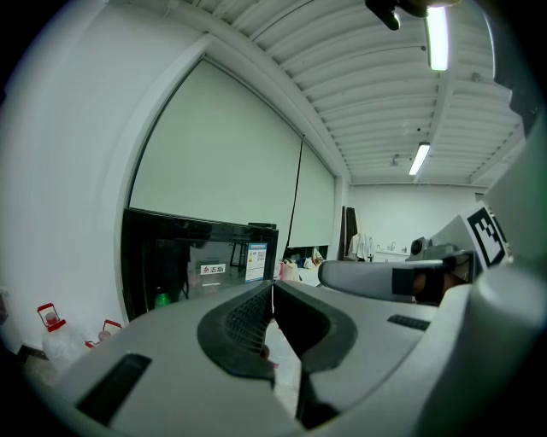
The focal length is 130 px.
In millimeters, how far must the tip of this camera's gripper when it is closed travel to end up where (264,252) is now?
256

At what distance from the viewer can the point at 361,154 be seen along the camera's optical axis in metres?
2.48

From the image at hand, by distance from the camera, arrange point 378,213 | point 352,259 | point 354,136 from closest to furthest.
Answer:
point 354,136
point 352,259
point 378,213

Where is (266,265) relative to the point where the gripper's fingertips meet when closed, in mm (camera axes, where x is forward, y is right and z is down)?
(256, -27, 86)

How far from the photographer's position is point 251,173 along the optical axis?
4.064ft

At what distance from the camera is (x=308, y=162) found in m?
2.10

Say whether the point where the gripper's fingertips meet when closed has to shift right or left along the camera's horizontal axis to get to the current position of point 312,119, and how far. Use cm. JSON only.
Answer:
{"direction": "right", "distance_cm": 60.7}

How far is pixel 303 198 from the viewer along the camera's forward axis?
2009 mm

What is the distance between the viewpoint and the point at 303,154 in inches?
77.32

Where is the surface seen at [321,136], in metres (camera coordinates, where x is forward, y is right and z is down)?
(1.983, 0.871, -1.456)

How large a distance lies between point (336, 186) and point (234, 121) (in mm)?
2977

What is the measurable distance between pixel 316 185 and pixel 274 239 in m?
2.22

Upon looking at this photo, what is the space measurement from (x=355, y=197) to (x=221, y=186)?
3955 millimetres

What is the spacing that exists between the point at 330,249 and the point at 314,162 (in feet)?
7.02

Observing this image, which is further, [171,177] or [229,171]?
[229,171]

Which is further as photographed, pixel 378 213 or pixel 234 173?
pixel 378 213

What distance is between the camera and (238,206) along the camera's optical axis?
1.17 meters

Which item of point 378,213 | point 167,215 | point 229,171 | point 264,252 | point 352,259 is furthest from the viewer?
point 378,213

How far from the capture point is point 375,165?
2.68m

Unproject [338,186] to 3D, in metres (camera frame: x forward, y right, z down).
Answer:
(3.158, 1.734, -0.837)

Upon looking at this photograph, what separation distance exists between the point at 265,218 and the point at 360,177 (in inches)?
145.53

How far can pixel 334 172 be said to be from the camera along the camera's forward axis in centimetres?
301.1

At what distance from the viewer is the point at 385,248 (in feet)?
9.30

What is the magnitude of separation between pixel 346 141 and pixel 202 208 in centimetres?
282.1

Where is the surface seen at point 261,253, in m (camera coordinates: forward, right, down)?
(0.352, -0.032, 0.099)

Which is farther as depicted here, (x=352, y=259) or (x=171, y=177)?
(x=352, y=259)

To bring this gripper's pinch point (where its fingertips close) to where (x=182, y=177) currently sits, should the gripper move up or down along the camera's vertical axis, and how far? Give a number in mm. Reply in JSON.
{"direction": "up", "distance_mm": 332}
